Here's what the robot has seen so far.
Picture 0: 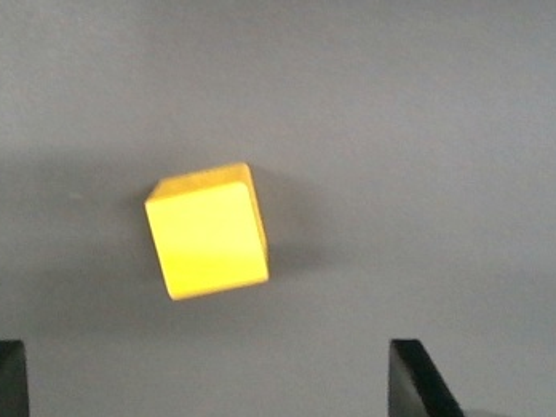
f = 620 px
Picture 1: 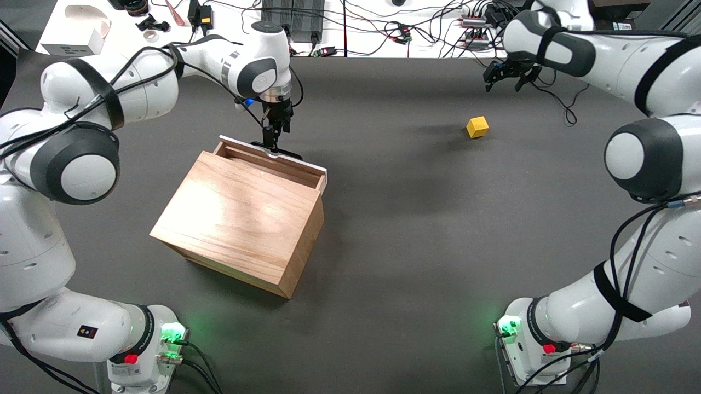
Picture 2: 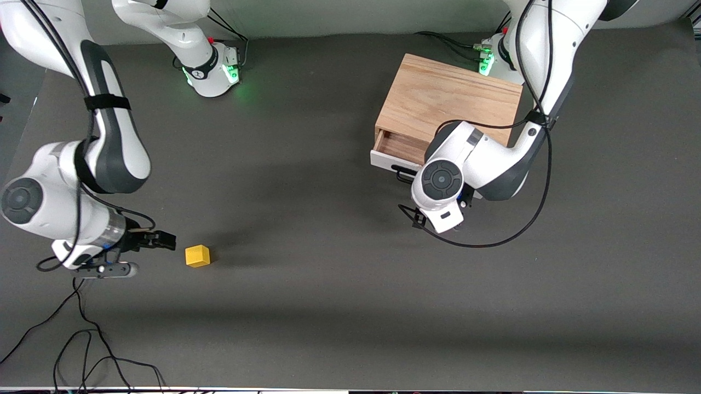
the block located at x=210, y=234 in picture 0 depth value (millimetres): 296
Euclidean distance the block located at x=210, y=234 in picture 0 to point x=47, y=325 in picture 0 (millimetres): 130
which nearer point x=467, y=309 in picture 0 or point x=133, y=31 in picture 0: point x=133, y=31 in picture 0
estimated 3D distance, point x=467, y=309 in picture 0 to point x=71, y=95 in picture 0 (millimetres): 252
